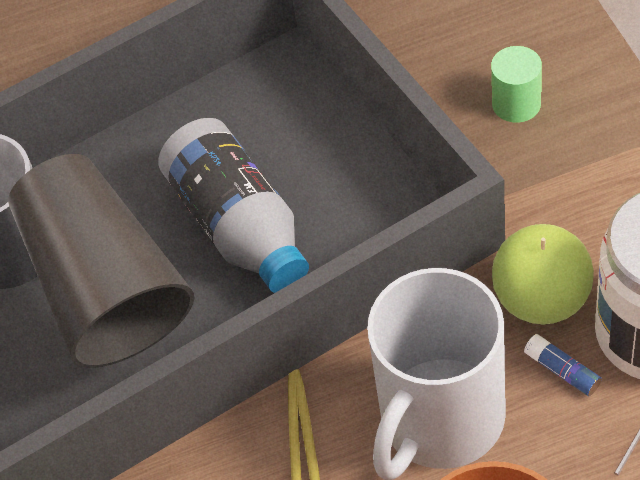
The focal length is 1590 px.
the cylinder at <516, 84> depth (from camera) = 108.2 centimeters.
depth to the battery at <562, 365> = 98.9 centimeters.
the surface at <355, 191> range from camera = 109.3 centimeters.
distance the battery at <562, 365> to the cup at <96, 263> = 29.4 centimeters.
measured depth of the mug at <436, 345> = 99.6 centimeters.
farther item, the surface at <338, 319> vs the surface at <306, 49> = The surface at <306, 49>.
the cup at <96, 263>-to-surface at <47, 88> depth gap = 15.3 centimeters.
